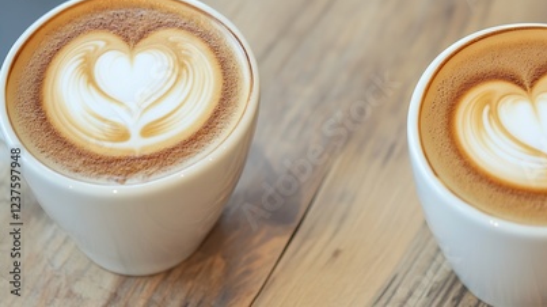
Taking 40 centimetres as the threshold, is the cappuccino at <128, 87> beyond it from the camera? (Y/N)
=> Y.
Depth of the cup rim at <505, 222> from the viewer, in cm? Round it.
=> Roughly 48 centimetres from the viewpoint.
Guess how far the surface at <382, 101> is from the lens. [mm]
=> Its depth is about 595 millimetres.
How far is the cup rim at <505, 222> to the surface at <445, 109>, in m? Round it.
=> About 0.06 metres.
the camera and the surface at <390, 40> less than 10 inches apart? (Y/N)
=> N.
